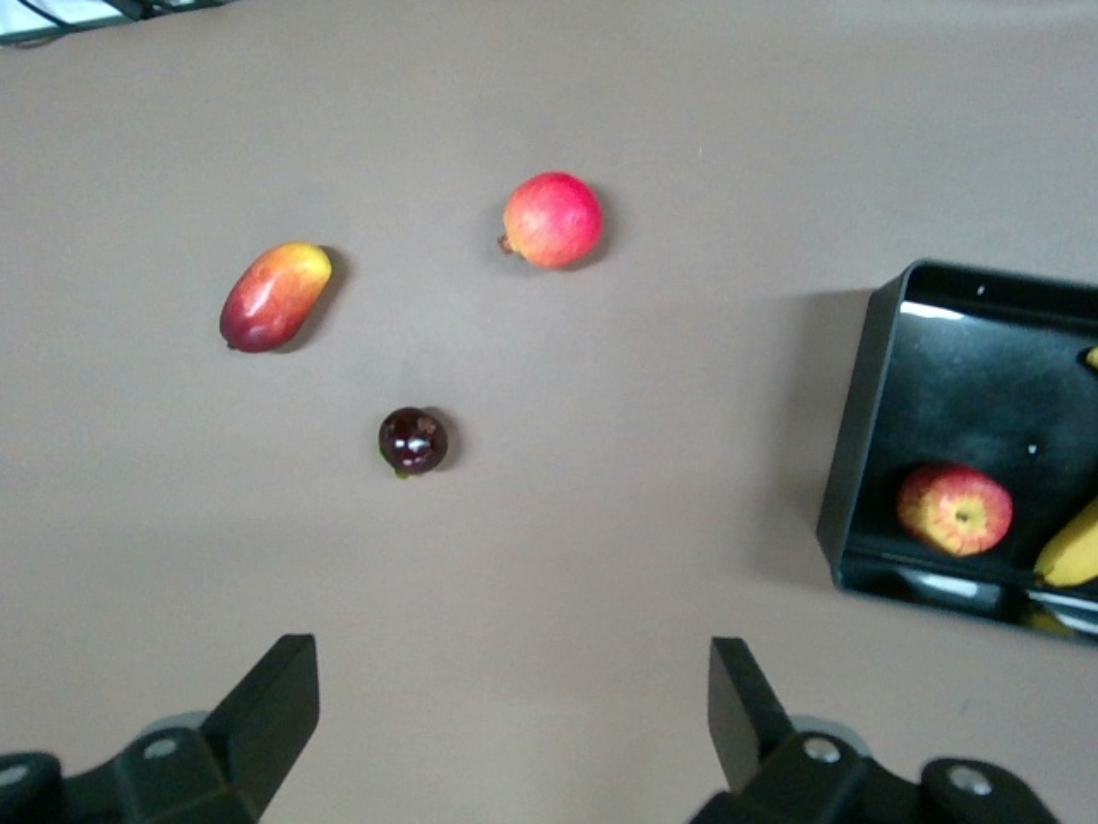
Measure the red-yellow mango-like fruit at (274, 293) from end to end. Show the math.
Real size ≈ 11.4 cm
Endpoints: (240, 349), (306, 243)
Size in the image = sqrt((306 - 240)^2 + (349 - 243)^2) = 125 px
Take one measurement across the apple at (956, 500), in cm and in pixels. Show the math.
Real size ≈ 6.6 cm
Endpoints: (938, 547), (970, 468)
Size in the image = sqrt((970 - 938)^2 + (547 - 468)^2) = 85 px
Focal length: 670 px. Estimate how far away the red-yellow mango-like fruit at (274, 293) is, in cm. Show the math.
Depth = focal length * real size / size in the image = 670 * 11.4 / 125 = 61.1 cm
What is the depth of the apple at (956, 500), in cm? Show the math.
Depth = focal length * real size / size in the image = 670 * 6.6 / 85 = 52.0 cm
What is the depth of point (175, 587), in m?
0.688
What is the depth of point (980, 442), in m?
0.547
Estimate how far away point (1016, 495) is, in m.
0.548
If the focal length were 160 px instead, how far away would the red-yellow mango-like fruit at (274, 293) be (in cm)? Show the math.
Depth = focal length * real size / size in the image = 160 * 11.4 / 125 = 14.6 cm
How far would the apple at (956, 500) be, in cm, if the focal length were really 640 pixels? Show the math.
Depth = focal length * real size / size in the image = 640 * 6.6 / 85 = 49.7 cm
